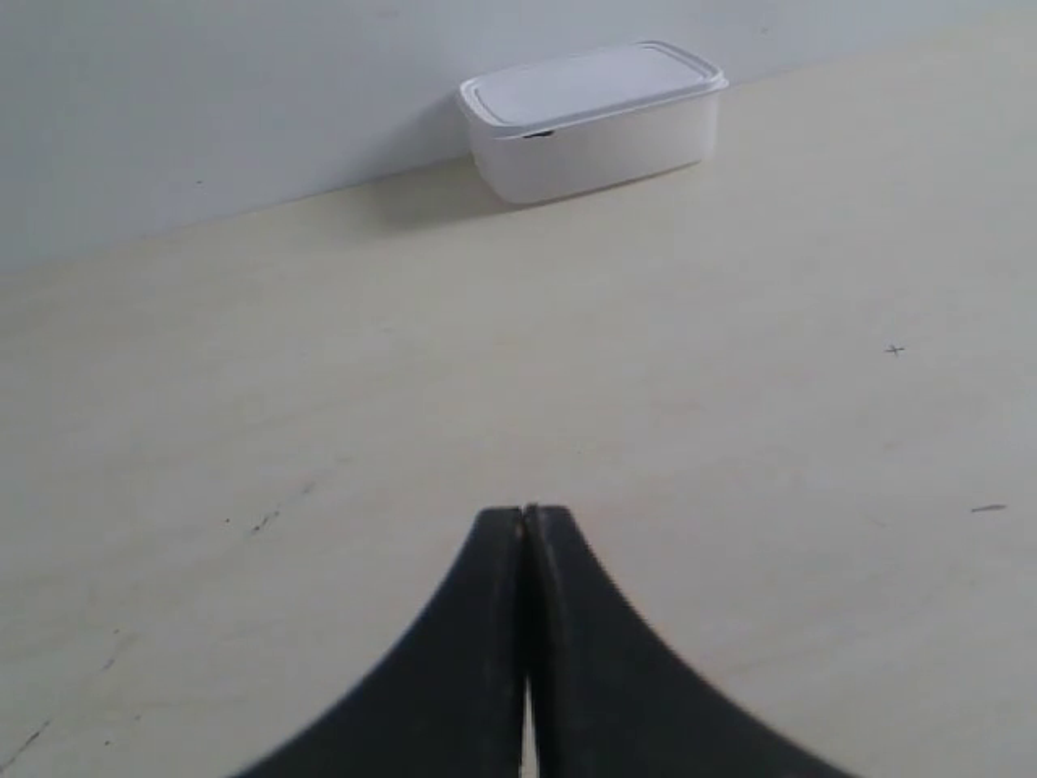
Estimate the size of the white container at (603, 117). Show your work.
Real size: about 18.7 cm
Edge pixels: (472, 148), (723, 88)
Apparent size = sqrt((723 - 472)^2 + (148 - 88)^2) = 258 px
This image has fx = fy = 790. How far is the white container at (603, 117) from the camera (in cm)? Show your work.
Depth = focal length * real size / apparent size = 790 * 18.7 / 258 = 57.3 cm
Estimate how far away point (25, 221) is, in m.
0.60
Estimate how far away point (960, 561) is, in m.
0.30
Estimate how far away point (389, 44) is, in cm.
61.8
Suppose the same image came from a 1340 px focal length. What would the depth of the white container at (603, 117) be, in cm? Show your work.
Depth = focal length * real size / apparent size = 1340 * 18.7 / 258 = 97.1 cm
